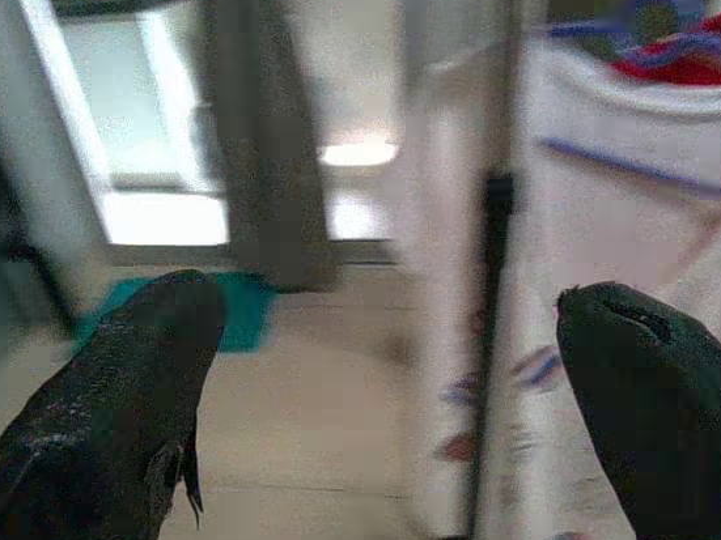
depth of pixel x=151, y=364
Use mm.
Answer:
Around 71 mm.
Depth to pixel x=490, y=171, please. Use mm.
Answer:
Around 367 mm.
Compared with pixel x=71, y=442, is pixel x=234, y=148 farther from the camera?
Answer:
Yes.
Estimate the distance from the camera to pixel x=224, y=158. Use mm.
Answer:
Around 1140 mm.
